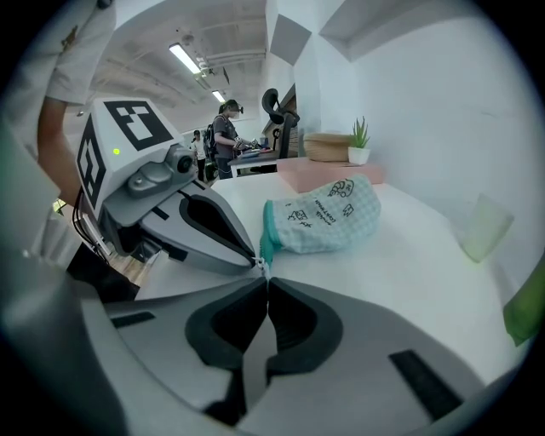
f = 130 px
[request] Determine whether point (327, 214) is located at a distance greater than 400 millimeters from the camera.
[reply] no
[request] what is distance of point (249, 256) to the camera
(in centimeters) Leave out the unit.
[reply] 12.4
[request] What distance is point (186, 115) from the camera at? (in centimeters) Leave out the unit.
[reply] 332.0
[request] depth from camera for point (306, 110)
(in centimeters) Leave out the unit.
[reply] 60.7
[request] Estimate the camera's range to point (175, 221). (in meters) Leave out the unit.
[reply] 0.094
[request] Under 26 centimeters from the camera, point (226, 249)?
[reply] yes
